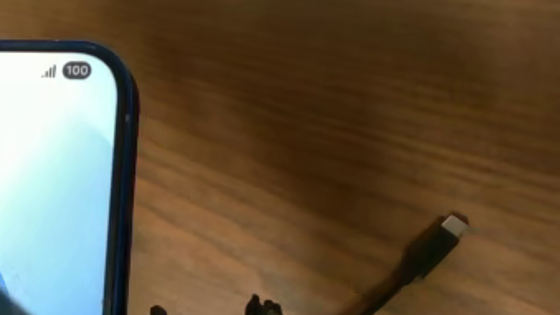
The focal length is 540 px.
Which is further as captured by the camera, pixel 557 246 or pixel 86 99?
pixel 557 246

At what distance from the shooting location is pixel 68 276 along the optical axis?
79 mm

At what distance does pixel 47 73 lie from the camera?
8.7 cm

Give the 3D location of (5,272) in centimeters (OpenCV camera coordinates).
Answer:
(-4.4, 1.9, 7.9)

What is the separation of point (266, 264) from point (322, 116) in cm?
7.8

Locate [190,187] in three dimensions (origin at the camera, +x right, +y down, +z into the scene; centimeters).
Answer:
(-4.7, 1.6, 27.8)

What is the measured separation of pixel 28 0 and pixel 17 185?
0.30 meters

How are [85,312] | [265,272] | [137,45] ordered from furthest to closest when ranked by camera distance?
[137,45]
[265,272]
[85,312]

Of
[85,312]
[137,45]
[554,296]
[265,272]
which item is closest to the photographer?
[85,312]

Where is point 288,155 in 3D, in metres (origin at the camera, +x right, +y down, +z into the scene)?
(0.003, -0.001, 0.271)

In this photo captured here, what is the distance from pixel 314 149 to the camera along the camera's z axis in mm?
269

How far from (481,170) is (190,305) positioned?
5.80 inches

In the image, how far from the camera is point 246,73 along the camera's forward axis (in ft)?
0.94

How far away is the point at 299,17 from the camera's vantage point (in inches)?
11.31

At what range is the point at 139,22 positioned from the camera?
1.019 ft

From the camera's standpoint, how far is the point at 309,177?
0.873 feet

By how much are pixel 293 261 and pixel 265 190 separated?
37 millimetres

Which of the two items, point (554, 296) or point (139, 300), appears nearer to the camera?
point (554, 296)

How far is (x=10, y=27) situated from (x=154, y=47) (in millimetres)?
115

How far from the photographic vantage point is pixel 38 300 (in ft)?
0.26

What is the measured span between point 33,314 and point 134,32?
0.844ft

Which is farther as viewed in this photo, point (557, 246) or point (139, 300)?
point (139, 300)

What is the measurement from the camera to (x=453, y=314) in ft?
0.78
